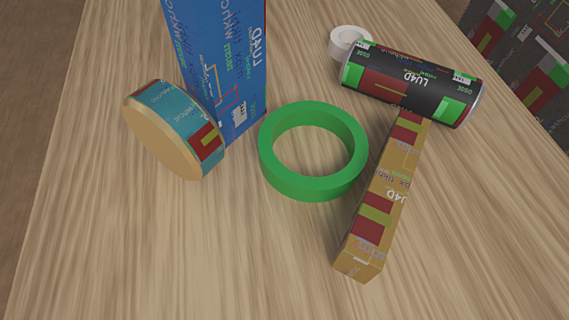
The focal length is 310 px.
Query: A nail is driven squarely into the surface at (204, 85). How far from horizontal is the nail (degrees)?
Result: 0 degrees
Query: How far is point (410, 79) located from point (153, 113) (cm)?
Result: 23 centimetres
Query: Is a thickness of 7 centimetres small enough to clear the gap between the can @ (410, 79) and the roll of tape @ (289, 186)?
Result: no
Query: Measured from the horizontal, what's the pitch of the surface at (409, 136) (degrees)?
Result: 0 degrees
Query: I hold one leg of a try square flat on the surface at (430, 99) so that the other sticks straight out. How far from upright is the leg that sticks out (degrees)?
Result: 66 degrees
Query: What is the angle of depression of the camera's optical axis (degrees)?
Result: 57 degrees
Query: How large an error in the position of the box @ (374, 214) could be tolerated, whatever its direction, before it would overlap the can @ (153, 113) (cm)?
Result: 11 centimetres
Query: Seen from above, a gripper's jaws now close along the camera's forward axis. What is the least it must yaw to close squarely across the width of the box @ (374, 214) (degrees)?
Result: 63 degrees
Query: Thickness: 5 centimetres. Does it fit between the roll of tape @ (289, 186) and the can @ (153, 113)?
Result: no
